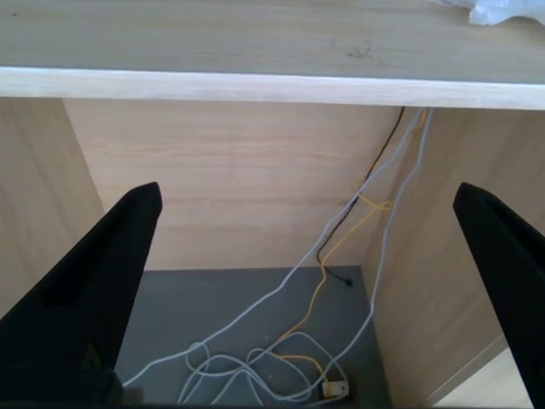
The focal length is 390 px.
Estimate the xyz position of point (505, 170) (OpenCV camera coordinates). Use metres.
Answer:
(0.353, -0.050, 0.578)

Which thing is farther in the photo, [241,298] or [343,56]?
[241,298]

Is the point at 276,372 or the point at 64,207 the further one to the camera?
the point at 276,372

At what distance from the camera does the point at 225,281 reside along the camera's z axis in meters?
1.169

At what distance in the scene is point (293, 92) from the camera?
23.9cm

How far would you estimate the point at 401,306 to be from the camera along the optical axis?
929 mm

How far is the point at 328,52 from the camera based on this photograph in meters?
0.248

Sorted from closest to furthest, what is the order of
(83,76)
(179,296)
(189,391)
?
(83,76) → (189,391) → (179,296)

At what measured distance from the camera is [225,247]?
1.132 metres

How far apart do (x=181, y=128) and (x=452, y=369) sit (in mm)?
721

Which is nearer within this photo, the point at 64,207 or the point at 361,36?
the point at 361,36

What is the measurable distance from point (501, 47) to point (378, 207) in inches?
30.02

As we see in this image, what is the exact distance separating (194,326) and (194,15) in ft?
3.147

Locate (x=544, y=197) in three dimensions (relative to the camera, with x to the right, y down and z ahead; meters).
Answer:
(0.363, -0.008, 0.506)

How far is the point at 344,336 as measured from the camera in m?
1.081

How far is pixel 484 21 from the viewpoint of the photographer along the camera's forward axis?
0.284 m

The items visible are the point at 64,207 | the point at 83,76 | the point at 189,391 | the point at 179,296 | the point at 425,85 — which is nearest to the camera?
the point at 83,76

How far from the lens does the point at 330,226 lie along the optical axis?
1085mm

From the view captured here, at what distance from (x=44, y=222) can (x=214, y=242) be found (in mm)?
487

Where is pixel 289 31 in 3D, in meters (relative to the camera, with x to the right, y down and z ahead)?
(0.011, -0.114, 0.257)

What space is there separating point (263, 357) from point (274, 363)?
0.035m

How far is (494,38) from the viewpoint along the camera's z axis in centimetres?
28.1

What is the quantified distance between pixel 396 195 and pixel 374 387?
511mm
